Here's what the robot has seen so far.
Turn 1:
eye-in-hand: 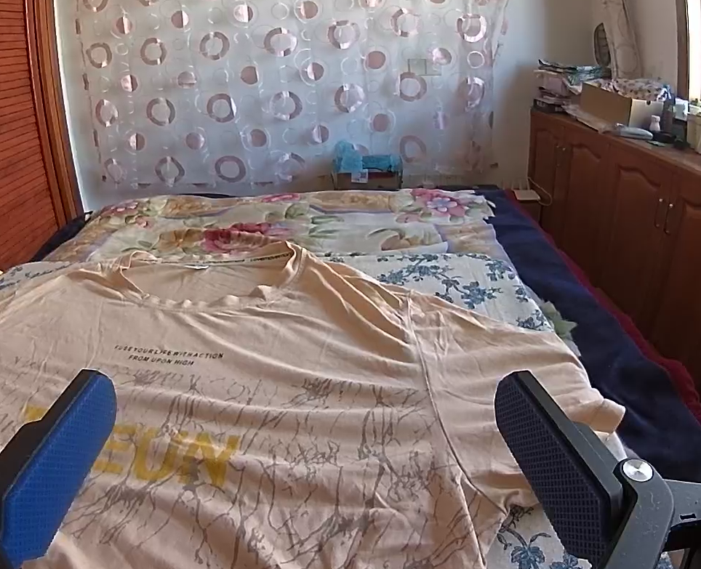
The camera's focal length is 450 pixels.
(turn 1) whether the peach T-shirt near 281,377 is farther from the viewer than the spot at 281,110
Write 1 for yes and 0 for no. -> 0
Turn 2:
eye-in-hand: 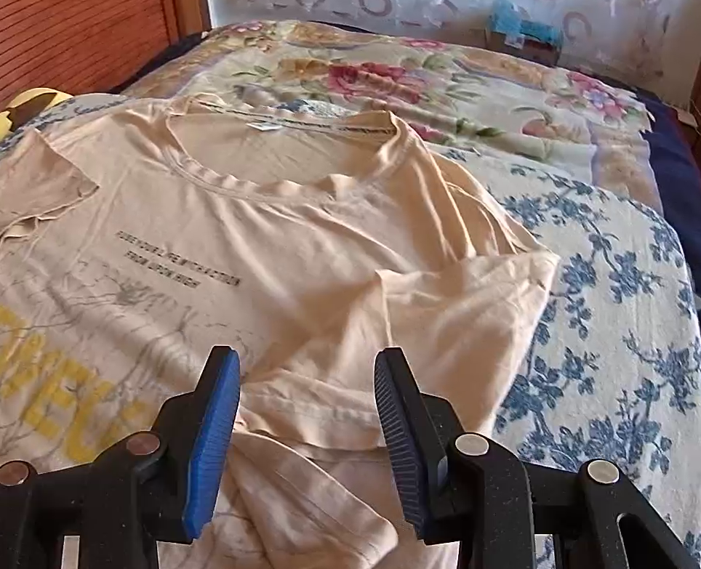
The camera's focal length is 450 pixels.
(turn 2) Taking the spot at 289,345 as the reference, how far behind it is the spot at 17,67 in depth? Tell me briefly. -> Something like 0.48 m.
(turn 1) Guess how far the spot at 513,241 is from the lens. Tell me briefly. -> The depth is 1.30 m.
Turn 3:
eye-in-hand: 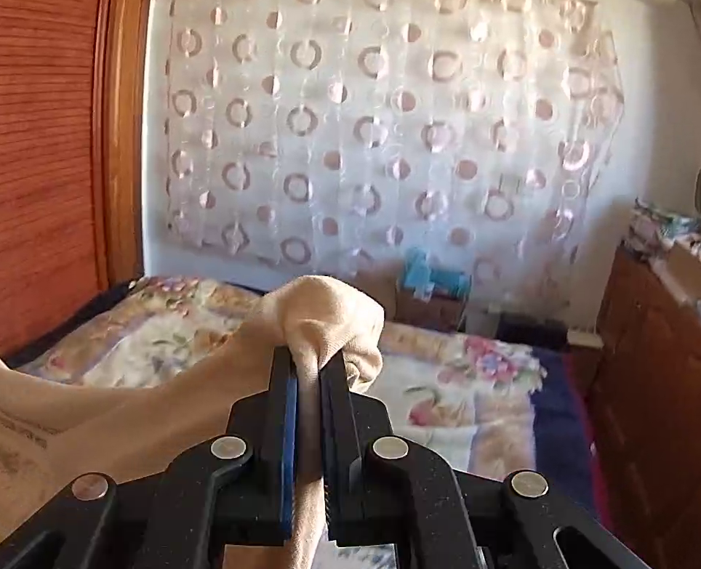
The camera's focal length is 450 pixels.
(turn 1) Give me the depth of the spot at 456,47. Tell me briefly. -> Somewhere near 1.93 m.
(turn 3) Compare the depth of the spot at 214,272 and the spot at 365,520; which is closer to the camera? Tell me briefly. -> It looks like the spot at 365,520 is nearer.
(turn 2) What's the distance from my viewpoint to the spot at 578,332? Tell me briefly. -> About 0.23 m from the camera.
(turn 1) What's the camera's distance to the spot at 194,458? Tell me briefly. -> Somewhere near 0.35 m.
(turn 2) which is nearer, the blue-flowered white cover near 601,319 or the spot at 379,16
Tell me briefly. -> The blue-flowered white cover near 601,319 sits closer.
